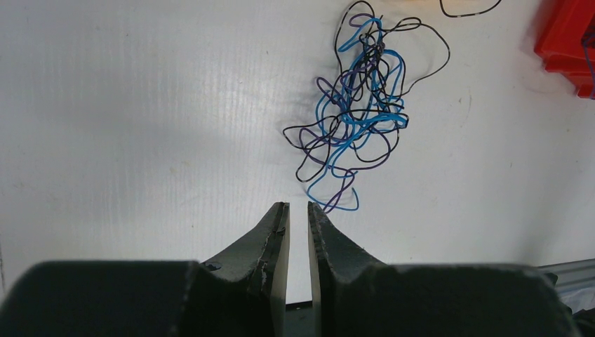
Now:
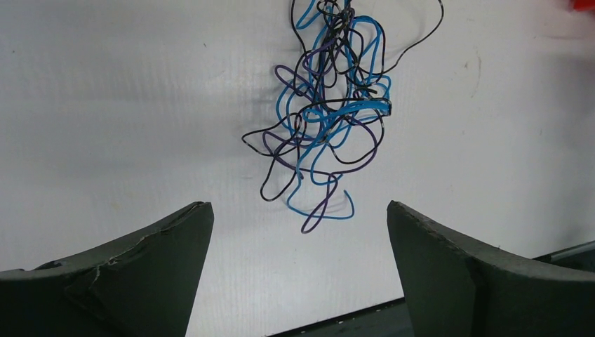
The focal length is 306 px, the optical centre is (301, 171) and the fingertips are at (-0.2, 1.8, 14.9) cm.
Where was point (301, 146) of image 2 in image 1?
[330, 143]
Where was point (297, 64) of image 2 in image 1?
[337, 79]
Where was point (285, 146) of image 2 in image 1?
[317, 142]
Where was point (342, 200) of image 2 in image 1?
[350, 195]
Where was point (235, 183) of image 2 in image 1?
[269, 167]
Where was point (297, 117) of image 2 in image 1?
[335, 120]
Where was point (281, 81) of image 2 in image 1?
[320, 90]
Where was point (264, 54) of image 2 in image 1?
[309, 67]
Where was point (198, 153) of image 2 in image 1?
[245, 137]
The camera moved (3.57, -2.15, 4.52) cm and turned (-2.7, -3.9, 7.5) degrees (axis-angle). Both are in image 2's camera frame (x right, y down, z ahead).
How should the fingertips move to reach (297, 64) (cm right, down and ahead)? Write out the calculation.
Match in image 1: (337, 79)
Lens distortion: small
Corrected for the turn = (337, 79) rotated by (2.7, 3.9, -7.5) degrees = (345, 57)
Disparity in x = 345 - 297 = 48 px
Pixels from centre = 345 - 301 = 44 px
Depth = (focal length × move right - pixels from centre × move ahead) / disparity = (306 × 3.57 - 44 × 4.52) / 48 = (1092.42 - 198.88) / 48 = 893.54 / 48 = 18.6 cm
Right of the camera = (x - centre x) × depth / focal length = (297 - 301) × 18.6 / 306 = -0.2 cm
Down from the camera = (y - centre y) × depth / focal length = (64 - 171) × 18.6 / 306 = -6.5 cm
Offset = (right, down, depth) - fingertips = (-0.2, -6.5, 18.6) - (-0.2, 1.8, 14.9) = (0.0, -8.3, 3.7) cm
If I closed now, would that point be between the fingertips? no
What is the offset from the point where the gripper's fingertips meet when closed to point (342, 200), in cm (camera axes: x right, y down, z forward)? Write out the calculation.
Match in image 1: (350, 195)
Lens distortion: small
Corrected for the turn = (350, 195) rotated by (2.7, 3.9, -7.5) degrees = (373, 173)
Disparity in x = 373 - 342 = 31 px
Pixels from centre = 373 - 301 = 72 px
Depth = (focal length × move right - pixels from centre × move ahead) / disparity = (306 × 3.57 - 72 × 4.52) / 31 = (1092.42 - 325.44) / 31 = 766.98 / 31 = 24.7 cm
Right of the camera = (x - centre x) × depth / focal length = (342 - 301) × 24.7 / 306 = 3.3 cm
Down from the camera = (y - centre y) × depth / focal length = (200 - 171) × 24.7 / 306 = 2.3 cm
Offset = (right, down, depth) - fingertips = (3.3, 2.3, 24.7) - (-0.2, 1.8, 14.9) = (3.5, 0.5, 9.8) cm
If I closed now, would that point be between the fingertips? no
